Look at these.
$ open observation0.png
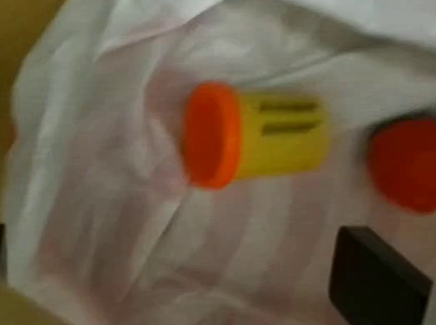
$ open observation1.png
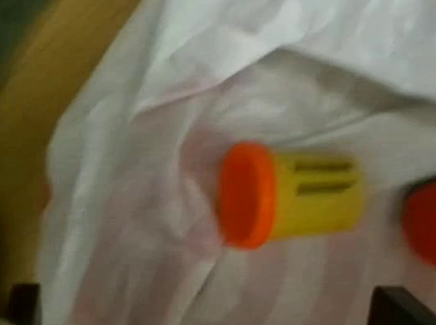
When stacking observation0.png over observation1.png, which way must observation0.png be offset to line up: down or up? down
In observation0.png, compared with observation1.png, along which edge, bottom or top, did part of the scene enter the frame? bottom
